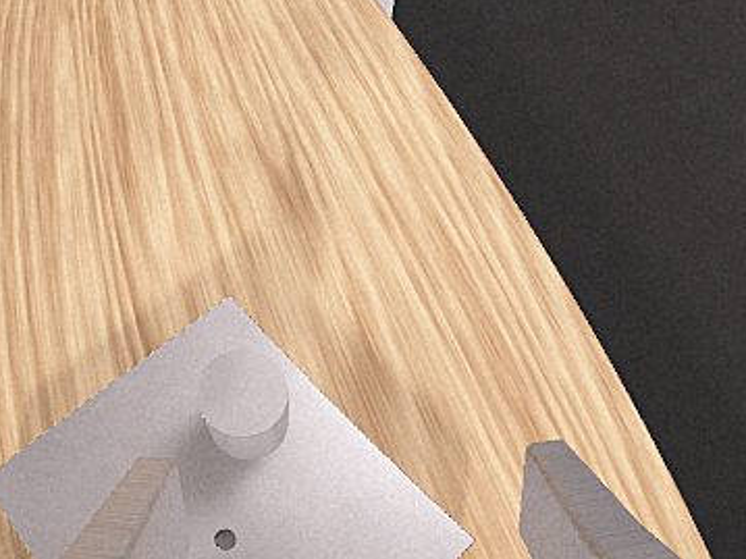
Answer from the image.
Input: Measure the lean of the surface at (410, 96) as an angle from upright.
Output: 90 deg.
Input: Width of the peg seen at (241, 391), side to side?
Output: 2.3 centimeters.
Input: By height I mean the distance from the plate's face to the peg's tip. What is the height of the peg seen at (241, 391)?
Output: 2.7 centimeters.
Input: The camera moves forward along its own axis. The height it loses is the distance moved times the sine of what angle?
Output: 59 deg.
